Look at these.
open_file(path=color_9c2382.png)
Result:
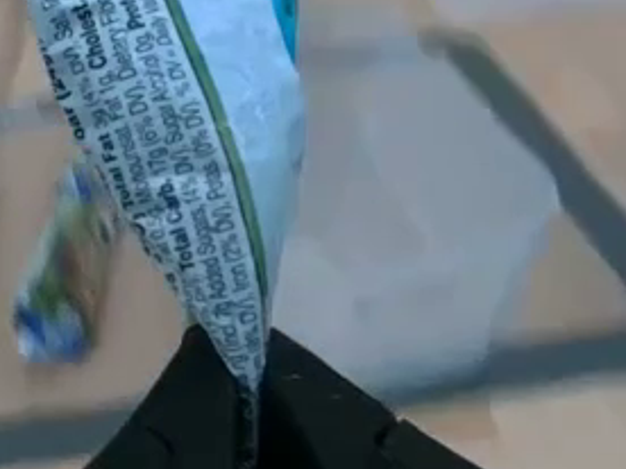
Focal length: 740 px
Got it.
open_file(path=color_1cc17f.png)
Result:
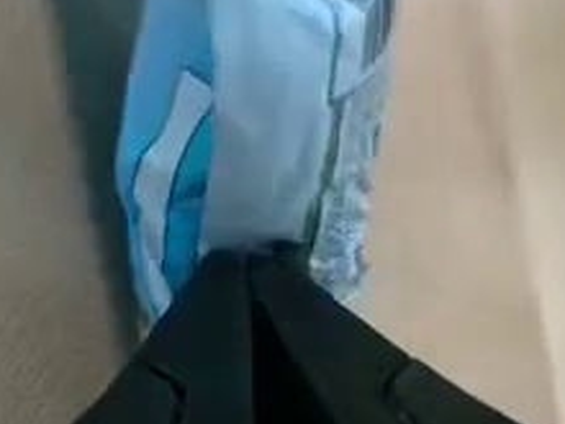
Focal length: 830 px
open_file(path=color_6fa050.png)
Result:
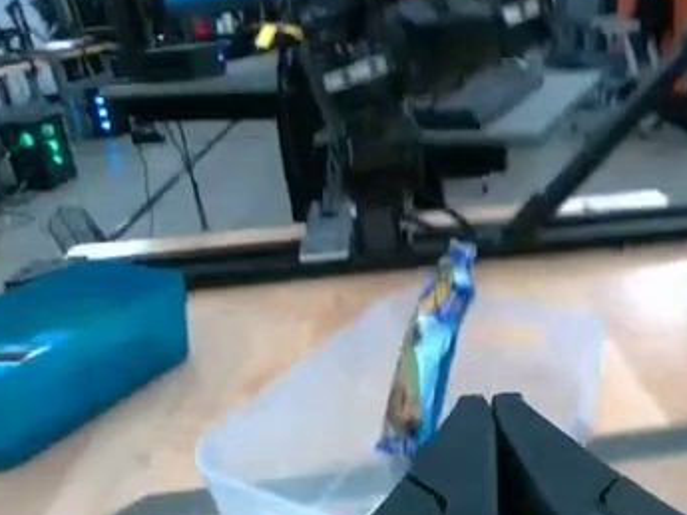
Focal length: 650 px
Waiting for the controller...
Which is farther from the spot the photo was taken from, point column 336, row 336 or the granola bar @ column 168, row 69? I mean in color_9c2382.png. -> point column 336, row 336
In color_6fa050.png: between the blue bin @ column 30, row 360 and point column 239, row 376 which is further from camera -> point column 239, row 376
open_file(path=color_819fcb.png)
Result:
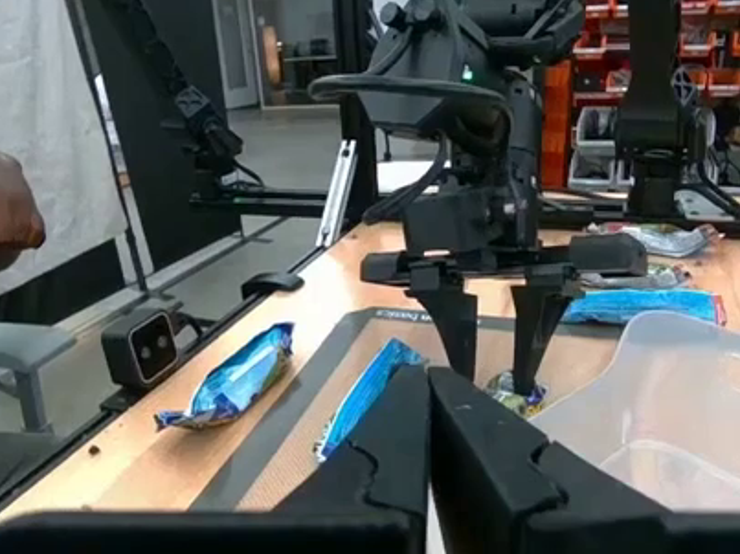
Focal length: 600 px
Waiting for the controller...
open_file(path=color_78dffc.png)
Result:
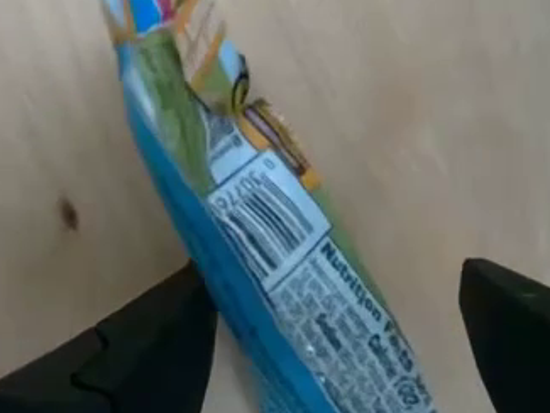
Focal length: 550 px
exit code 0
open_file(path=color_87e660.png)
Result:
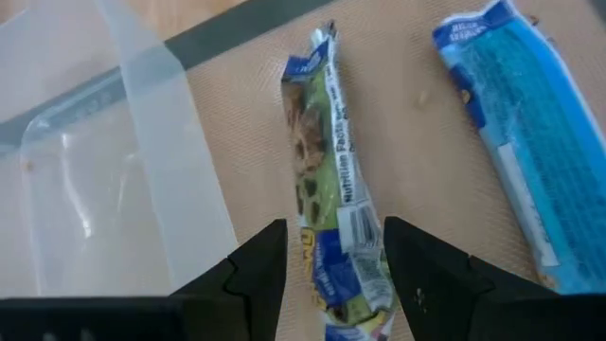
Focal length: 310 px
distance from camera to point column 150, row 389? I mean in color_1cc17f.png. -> ~2.8 inches
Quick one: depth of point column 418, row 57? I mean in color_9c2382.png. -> ~20.0 inches
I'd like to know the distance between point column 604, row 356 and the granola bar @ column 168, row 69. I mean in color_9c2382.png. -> ~10.9 inches
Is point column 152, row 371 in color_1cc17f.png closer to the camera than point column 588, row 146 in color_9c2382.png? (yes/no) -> yes
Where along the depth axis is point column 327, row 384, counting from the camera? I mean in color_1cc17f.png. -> ~2.9 inches
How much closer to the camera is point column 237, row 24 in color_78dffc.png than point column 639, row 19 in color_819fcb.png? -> 18.8 inches
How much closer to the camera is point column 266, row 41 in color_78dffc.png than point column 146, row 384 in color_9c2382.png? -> 7.9 inches
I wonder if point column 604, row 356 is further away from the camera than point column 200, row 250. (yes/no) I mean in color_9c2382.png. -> yes
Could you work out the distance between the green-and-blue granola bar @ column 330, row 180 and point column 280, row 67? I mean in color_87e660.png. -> ~3.0 inches
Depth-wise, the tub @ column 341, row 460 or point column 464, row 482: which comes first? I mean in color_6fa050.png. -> point column 464, row 482
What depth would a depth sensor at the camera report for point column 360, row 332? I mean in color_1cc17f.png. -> ~3.3 inches
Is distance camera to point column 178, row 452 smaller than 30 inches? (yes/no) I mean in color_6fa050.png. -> yes
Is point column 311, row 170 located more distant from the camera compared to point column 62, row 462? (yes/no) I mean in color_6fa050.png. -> yes
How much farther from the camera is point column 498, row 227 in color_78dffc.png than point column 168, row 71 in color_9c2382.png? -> 1.7 inches
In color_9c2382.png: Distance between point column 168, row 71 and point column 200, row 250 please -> ~0.8 inches
